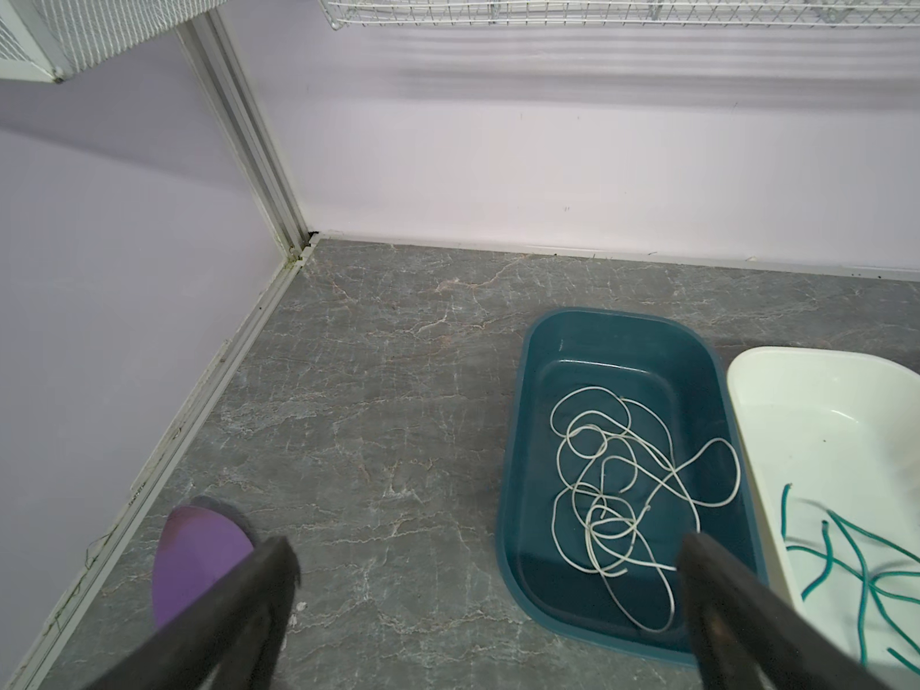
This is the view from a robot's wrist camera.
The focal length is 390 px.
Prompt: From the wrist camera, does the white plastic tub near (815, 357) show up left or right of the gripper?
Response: Right

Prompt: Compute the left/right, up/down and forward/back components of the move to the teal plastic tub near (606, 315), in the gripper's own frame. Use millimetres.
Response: Right 124 millimetres, down 56 millimetres and forward 271 millimetres

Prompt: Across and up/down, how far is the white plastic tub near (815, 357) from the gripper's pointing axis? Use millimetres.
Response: Right 290 millimetres and down 73 millimetres

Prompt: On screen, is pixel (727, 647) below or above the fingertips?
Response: Below

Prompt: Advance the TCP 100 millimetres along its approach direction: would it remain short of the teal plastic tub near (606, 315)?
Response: Yes

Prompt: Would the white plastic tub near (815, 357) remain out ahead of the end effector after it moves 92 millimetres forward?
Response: Yes

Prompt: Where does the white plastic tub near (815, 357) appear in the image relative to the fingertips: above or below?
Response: Above

